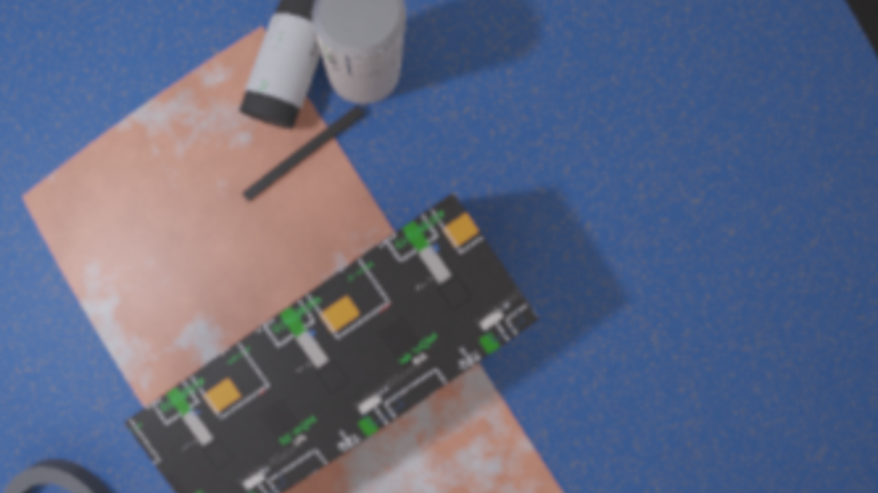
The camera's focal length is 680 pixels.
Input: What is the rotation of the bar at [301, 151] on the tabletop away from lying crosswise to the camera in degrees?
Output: 37
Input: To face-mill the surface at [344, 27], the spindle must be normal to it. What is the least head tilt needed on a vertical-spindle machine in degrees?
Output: 1
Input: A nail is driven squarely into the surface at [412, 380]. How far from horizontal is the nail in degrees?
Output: 90
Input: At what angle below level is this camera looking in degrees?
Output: 85
